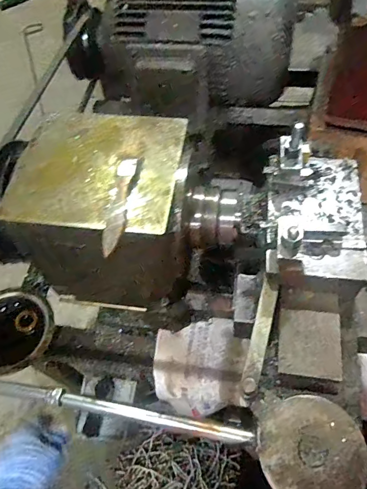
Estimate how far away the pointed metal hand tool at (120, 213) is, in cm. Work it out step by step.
Opposite edges: (129, 159), (107, 256)
Physical size parallel to the image plane ≈ 9.7 cm
Size in the image = √((129 - 107)² + (256 - 159)²) = 99 px
Focal length ≈ 380 px
Depth = focal length × physical size / size in the image = 380 × 9.7 / 99 = 37.2 cm
